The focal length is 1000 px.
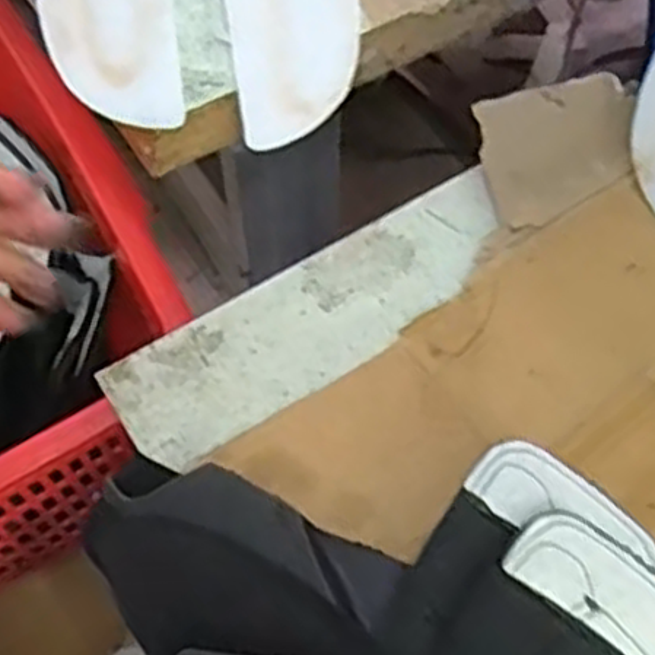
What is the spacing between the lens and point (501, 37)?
1265mm

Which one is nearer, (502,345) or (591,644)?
(591,644)

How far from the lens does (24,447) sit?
0.59 meters

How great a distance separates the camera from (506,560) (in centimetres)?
38.3

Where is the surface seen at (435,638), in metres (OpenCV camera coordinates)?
(0.042, 0.121, 0.392)

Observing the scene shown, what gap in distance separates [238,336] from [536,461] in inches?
7.30

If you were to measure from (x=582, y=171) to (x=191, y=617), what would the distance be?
31.7 centimetres

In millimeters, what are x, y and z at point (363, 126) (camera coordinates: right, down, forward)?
(50, -273, 1346)

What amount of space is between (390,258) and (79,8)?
22.4 centimetres

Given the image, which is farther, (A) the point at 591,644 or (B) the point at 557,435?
(B) the point at 557,435

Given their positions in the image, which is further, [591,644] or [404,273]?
[404,273]

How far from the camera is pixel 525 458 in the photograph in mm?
402

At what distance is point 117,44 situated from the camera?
54.8 centimetres

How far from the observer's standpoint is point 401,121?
4.404 ft

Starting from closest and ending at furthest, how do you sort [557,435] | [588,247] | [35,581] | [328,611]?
[328,611]
[557,435]
[588,247]
[35,581]

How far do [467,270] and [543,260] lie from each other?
41mm

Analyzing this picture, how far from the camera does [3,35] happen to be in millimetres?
793

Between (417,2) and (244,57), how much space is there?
0.11 meters

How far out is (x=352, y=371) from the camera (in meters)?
0.51

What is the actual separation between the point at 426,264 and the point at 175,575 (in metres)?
0.21

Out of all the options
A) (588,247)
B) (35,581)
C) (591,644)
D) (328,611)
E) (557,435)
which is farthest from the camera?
(35,581)

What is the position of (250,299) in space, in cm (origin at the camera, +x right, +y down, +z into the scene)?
(-4.0, -1.5, 53.5)

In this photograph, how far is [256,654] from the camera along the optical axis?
1.396 feet
